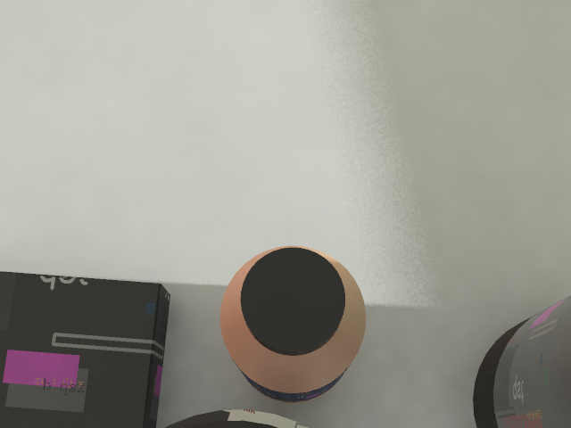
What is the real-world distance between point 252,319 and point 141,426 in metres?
0.110

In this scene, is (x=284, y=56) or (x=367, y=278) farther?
(x=284, y=56)

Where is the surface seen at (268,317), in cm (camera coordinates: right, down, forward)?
(-0.5, 3.0, 26.0)

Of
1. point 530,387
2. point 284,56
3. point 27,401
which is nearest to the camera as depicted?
point 530,387

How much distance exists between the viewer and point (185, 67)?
41.4 cm

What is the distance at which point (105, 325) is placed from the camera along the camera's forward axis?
355mm

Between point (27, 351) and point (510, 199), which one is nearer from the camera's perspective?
point (27, 351)

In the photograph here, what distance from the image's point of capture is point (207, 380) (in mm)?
380

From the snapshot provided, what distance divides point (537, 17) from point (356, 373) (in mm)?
183

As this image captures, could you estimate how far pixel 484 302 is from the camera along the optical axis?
1.270ft

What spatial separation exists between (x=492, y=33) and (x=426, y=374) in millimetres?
158

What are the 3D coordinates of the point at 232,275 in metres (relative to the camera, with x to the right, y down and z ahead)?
(-0.023, 0.026, 0.391)

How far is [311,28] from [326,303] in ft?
0.632

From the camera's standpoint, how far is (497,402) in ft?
1.088

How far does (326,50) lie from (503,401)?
17.9 cm

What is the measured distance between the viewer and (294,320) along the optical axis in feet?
0.851

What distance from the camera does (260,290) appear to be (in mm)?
262

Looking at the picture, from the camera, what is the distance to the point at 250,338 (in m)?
0.278

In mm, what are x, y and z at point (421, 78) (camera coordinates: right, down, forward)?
(61, -61, 412)

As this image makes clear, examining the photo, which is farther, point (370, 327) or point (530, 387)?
point (370, 327)

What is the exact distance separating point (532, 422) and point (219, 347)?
14.3cm

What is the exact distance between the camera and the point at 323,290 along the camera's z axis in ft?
0.858

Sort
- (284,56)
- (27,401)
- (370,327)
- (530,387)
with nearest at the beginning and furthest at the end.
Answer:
(530,387) → (27,401) → (370,327) → (284,56)
